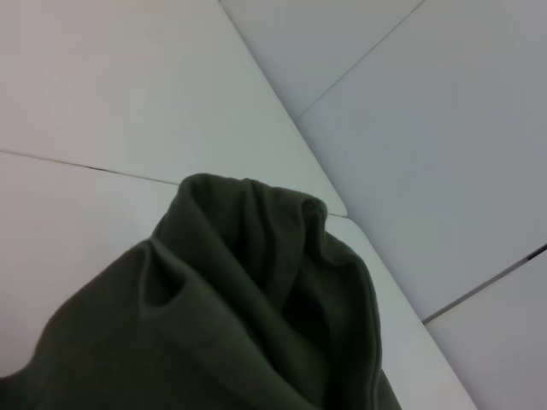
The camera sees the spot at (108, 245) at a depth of 35.8cm.
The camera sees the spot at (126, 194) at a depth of 40.9cm.
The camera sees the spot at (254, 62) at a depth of 89.0cm.
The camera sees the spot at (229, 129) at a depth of 64.3cm.
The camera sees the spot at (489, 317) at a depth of 67.5cm.
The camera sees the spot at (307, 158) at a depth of 79.5cm.
